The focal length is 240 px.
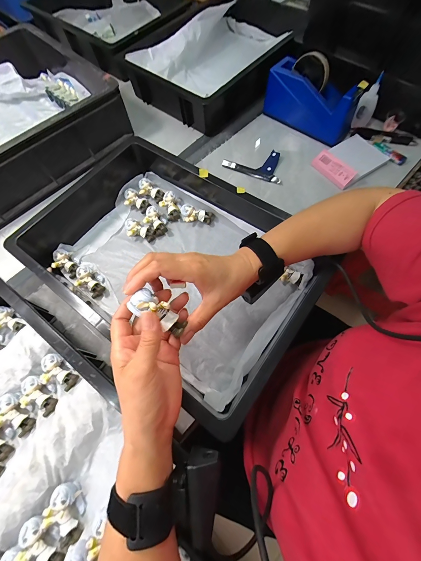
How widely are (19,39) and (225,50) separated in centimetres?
50.3

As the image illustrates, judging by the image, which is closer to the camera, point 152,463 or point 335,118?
point 152,463

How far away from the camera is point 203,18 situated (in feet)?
1.921

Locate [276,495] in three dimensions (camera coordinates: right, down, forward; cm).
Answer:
(6.6, 21.7, 24.5)

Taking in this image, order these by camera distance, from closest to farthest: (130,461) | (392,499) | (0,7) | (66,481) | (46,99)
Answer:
(392,499)
(130,461)
(66,481)
(46,99)
(0,7)

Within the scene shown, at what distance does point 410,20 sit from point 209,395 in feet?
1.898

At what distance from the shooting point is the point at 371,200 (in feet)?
0.963

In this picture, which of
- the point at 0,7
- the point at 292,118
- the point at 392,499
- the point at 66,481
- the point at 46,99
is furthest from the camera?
the point at 0,7

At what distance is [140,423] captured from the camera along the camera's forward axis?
0.202 metres

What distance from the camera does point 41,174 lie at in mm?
502

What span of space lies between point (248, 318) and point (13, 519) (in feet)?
1.304

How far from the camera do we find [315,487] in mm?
206

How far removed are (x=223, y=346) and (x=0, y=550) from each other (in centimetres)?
36.2

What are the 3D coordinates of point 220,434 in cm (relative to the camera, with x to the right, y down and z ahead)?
(1.1, 16.8, 26.4)

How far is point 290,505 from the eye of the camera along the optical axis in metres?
0.226

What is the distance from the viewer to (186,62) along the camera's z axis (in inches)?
24.47

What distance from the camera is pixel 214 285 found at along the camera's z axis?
26.4 cm

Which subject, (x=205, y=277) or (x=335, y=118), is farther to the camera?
(x=335, y=118)

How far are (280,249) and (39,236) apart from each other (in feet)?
1.494

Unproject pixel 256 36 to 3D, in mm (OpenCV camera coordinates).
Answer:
(113, -594, 592)

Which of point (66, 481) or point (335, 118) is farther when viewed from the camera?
point (335, 118)

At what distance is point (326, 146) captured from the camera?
0.495 meters

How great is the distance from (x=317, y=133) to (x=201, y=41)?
39.7 centimetres
